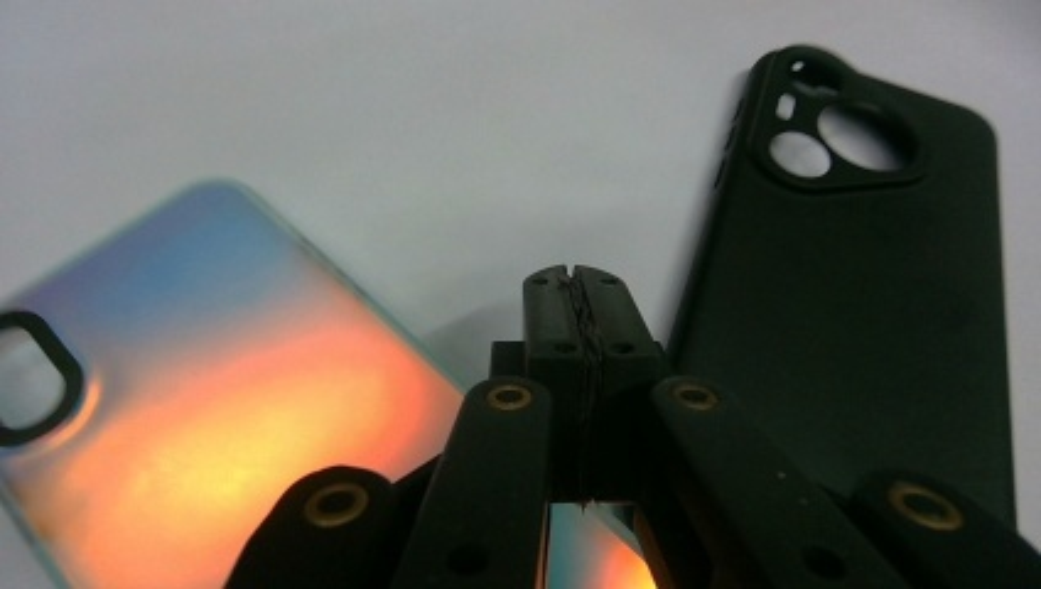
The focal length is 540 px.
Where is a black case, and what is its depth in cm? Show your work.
Pixel: (840, 320)
Opposite edges: (705, 236), (1002, 322)
Apparent size = sqrt((1002 - 705)^2 + (322 - 236)^2) = 309 px
Actual size ≈ 7.5 cm
Depth = focal length * actual size / apparent size = 540 * 7.5 / 309 = 13.1 cm
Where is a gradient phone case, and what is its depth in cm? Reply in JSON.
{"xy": [239, 379], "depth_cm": 11.7}
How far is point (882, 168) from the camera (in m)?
0.16
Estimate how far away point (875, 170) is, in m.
0.15
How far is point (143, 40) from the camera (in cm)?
16.9
